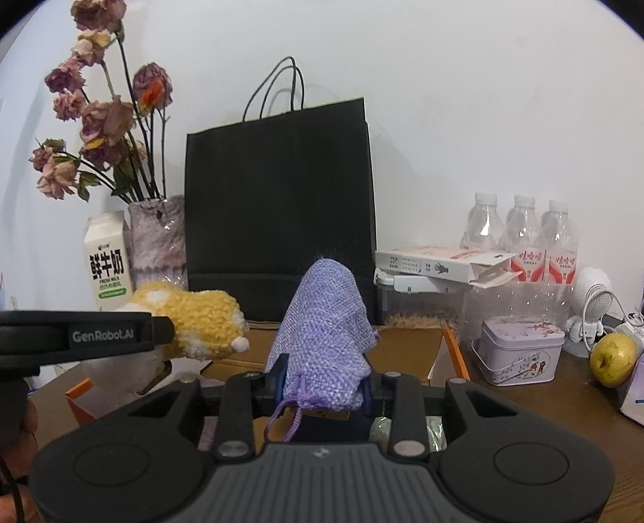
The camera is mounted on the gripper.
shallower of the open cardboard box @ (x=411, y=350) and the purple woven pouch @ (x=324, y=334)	The purple woven pouch.
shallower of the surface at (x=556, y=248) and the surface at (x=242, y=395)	The surface at (x=242, y=395).
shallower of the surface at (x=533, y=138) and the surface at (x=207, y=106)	The surface at (x=533, y=138).
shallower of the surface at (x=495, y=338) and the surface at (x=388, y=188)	The surface at (x=495, y=338).
